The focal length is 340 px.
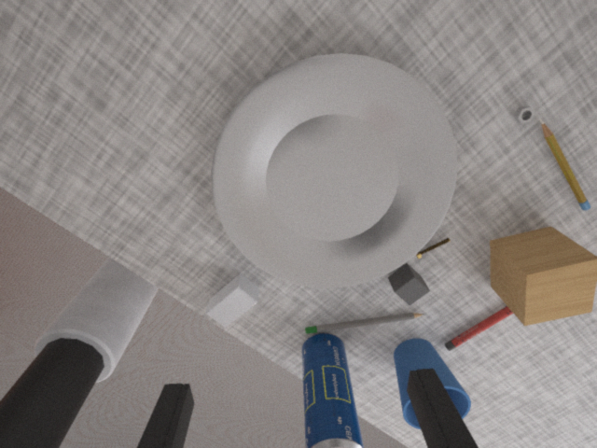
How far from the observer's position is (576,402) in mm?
485

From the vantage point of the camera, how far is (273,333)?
16.22 inches

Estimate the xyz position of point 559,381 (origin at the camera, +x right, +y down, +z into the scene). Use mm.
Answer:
(354, 213, 463)

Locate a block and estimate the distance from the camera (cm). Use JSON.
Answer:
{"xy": [232, 301], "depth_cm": 35.6}

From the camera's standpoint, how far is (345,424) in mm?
309

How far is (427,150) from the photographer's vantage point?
30.2 cm

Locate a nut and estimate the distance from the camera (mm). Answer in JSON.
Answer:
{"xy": [527, 117], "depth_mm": 301}

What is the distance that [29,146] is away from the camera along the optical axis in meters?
0.305

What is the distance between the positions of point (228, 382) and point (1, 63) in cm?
153.8

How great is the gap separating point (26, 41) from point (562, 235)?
504 millimetres

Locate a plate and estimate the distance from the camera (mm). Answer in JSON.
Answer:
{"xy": [334, 171], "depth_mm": 318}

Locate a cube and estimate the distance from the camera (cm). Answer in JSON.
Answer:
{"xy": [543, 275], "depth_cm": 30.5}

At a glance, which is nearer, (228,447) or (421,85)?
(421,85)

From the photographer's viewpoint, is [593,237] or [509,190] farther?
[593,237]

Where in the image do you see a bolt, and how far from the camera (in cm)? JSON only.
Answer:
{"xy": [432, 247], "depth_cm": 35.7}

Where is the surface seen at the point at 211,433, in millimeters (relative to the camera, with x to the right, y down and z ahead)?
(-440, 1056, 1719)

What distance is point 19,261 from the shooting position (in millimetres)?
1243

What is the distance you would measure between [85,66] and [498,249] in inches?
16.24

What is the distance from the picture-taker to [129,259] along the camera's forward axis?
1.183 feet

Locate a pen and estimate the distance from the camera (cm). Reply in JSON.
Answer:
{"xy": [362, 322], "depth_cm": 39.9}

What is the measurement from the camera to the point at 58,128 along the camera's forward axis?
0.980 feet

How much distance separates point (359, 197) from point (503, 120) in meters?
0.143

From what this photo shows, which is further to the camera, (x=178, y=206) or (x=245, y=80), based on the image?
(x=178, y=206)
